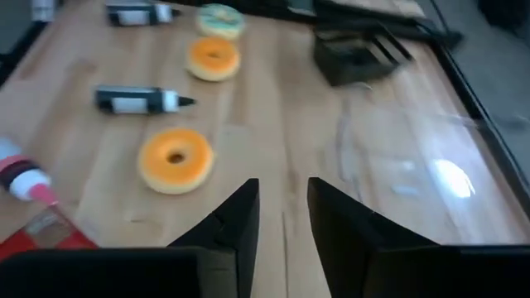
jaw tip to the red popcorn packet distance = 26 cm.
